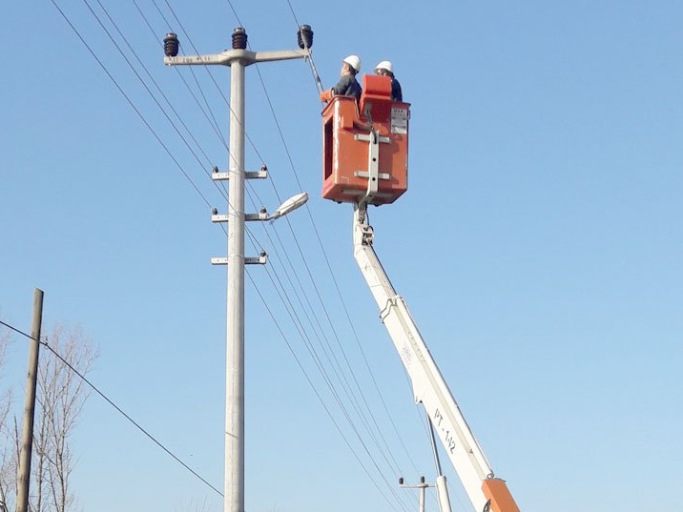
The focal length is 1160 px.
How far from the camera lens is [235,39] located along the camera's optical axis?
2063 centimetres

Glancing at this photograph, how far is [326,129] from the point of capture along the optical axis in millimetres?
14514

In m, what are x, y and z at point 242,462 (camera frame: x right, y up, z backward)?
(-1.59, -3.34, -18.83)

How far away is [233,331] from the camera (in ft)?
63.2

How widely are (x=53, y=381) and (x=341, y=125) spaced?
21.2m

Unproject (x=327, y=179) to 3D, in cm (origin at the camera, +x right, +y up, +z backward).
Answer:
(-17, 94, -1428)

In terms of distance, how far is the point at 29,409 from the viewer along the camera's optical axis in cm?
1839

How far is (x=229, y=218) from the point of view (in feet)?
64.8

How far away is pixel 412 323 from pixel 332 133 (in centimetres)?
268

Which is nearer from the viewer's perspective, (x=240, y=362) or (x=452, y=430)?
(x=452, y=430)

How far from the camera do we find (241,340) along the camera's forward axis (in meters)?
19.2

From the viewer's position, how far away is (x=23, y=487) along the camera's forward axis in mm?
18103

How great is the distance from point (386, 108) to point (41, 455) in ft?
70.7

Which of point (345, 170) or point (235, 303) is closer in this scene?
point (345, 170)

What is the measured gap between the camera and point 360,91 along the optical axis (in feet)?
47.3

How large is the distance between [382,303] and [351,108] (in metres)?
2.39

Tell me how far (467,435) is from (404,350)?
4.78 feet

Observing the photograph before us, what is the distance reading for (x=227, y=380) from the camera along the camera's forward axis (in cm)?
1908

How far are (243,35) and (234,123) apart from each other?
5.32ft

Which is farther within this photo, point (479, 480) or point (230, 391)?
point (230, 391)

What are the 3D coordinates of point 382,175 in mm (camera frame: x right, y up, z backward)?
(487, 963, -13987)
